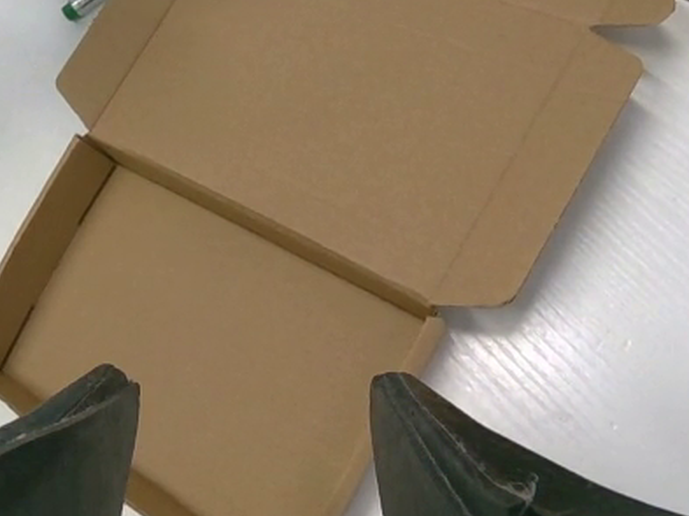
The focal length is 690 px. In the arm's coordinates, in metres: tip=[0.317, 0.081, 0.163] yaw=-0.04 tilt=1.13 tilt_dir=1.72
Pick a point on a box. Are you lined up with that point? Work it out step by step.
Box: at (349, 123)
Where the gripper would land if lowered vertically: (386, 420)
Gap right in the image: about -0.007 m
Gap up in the image: about 0.124 m
Image right, in the arm's axes = (cos(yaw), sin(yaw)) = (cos(-0.04), sin(-0.04)) = (0.999, -0.040)
Image up, in the arm's axes = (-sin(yaw), cos(yaw)) = (0.040, 0.999)
Move = gap right * image right + gap up * image up = -0.007 * (0.999, -0.040) + 0.124 * (0.040, 0.999) = (-0.002, 0.124) m
Target = tip + move = (0.317, 0.081) + (-0.002, 0.124) = (0.315, 0.205) m
Length of the move = sqrt((-0.002)^2 + 0.124^2) = 0.124 m
Lined up (within 0.02 m)? 0.124 >= 0.02, so no
